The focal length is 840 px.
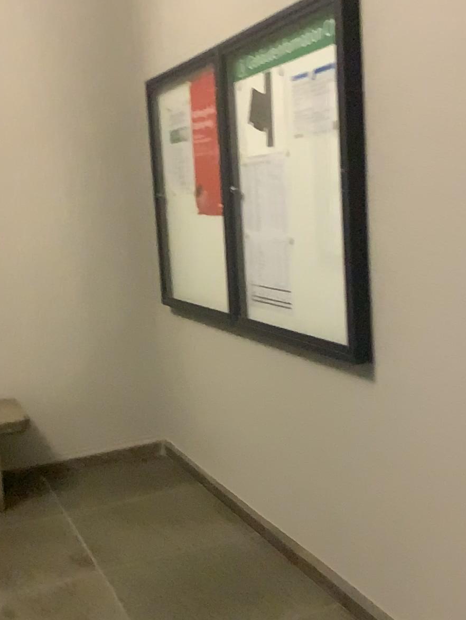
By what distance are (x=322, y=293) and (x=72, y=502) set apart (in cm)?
187

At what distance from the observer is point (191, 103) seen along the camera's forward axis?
3774 millimetres

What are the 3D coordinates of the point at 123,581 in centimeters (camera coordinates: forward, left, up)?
(316, 41, -102)

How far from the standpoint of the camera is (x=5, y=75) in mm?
4178

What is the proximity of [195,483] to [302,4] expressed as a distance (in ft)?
7.97

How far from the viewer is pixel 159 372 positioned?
466cm

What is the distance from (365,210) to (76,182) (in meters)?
2.24

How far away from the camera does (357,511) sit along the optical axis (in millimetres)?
2809

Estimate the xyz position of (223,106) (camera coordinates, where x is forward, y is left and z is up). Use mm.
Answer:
(3402, 40, 820)

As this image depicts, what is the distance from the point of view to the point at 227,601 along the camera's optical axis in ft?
9.72

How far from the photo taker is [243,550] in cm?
340

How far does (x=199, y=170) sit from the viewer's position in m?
3.69

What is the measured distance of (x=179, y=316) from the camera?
4.29 metres

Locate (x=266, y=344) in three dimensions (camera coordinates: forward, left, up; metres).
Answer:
(3.36, -0.13, -0.14)

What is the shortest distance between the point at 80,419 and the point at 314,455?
1.82 meters

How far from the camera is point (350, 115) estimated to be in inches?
96.6
